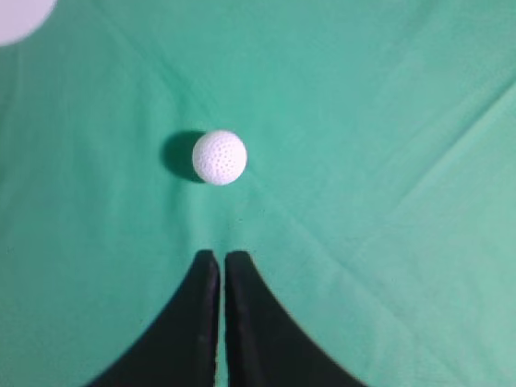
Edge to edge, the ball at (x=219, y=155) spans 3.9 centimetres.
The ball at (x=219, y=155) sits 31.4 centimetres from the camera.
